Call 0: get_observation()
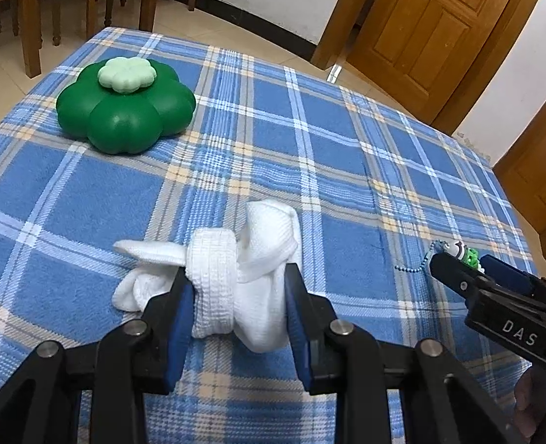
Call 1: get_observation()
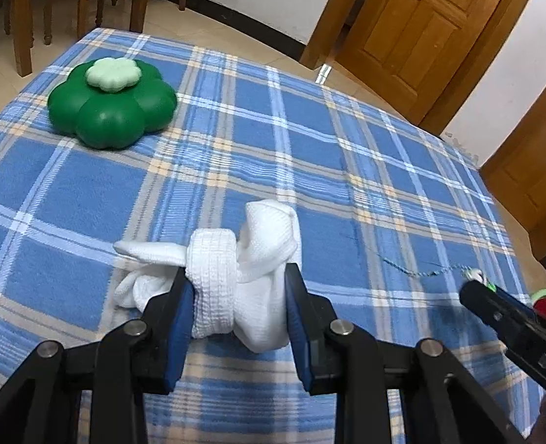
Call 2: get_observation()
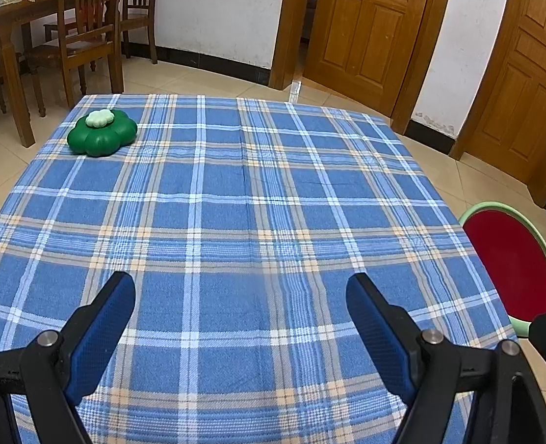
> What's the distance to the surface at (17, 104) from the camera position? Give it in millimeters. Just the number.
935
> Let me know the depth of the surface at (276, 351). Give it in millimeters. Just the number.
209
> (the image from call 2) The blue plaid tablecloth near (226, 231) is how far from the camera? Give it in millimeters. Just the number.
280
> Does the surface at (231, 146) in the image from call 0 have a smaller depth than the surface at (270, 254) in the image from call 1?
No.
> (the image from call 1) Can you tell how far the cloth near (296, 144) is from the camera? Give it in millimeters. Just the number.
242
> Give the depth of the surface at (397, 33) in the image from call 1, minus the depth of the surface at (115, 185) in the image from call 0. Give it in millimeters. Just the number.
1428
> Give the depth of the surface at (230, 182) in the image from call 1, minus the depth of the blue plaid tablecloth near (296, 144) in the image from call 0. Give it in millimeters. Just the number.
-32
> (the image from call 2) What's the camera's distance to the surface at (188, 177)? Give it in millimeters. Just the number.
324
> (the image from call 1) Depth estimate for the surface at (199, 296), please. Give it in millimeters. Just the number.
103
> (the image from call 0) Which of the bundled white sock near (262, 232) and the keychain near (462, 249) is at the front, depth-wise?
bundled white sock
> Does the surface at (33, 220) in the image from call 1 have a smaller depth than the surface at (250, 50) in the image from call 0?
Yes.
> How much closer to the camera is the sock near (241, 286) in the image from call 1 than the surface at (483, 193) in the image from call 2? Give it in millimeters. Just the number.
1419
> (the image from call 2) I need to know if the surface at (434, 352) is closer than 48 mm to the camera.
No.
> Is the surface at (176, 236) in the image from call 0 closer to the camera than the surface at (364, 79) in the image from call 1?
Yes.
